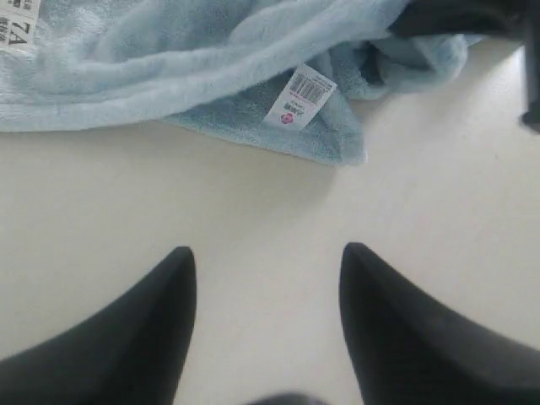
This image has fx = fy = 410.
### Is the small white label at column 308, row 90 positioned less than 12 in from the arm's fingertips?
Yes

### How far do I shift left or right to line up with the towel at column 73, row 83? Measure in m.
Left by 0.127 m

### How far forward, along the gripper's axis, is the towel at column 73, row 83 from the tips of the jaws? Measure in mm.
174 mm

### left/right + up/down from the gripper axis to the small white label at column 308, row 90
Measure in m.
Right by 0.023 m; up by 0.035 m

